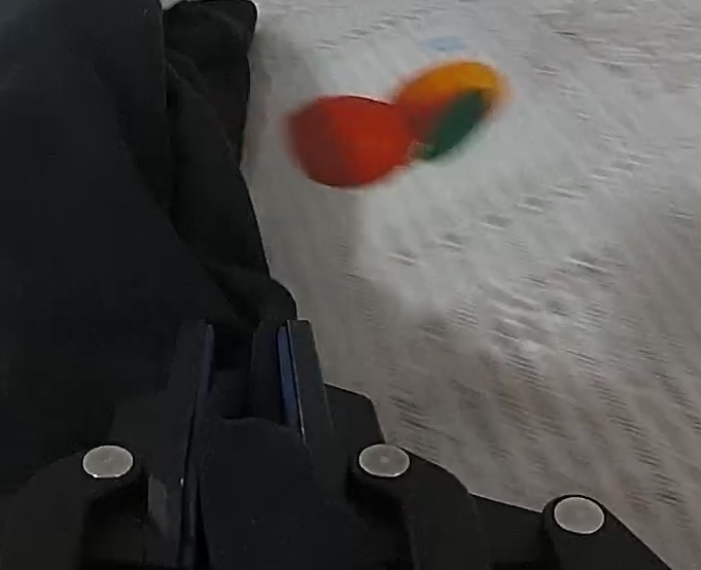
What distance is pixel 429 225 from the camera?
195 millimetres

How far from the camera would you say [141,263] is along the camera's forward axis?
0.13 metres

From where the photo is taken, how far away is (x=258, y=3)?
11.46 inches

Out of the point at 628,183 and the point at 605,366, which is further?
the point at 628,183

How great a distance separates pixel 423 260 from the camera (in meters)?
0.19

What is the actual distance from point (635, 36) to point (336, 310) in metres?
0.18

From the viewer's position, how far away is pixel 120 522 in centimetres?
7.4

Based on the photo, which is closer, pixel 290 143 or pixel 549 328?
pixel 549 328

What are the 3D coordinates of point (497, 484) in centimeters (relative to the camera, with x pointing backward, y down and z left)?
(-14.6, 4.8, -3.6)

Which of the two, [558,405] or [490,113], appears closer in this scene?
[558,405]

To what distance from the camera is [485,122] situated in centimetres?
21.8

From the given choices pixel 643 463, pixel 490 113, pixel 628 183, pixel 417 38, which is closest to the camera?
pixel 643 463

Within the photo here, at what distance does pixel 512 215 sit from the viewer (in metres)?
0.19

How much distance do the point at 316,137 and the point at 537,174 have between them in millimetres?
80

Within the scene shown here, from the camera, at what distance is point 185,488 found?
0.262 feet

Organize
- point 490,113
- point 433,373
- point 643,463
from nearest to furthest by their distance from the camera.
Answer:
point 643,463, point 433,373, point 490,113

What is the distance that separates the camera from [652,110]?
0.694 ft

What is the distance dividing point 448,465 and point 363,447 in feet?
0.22

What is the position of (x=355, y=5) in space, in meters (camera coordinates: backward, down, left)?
(-0.277, -0.129, -0.005)

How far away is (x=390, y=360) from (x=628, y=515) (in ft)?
0.25

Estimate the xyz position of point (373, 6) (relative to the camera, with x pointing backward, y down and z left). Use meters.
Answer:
(-0.275, -0.127, -0.013)

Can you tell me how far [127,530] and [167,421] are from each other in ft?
0.07

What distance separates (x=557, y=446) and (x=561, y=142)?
0.11m
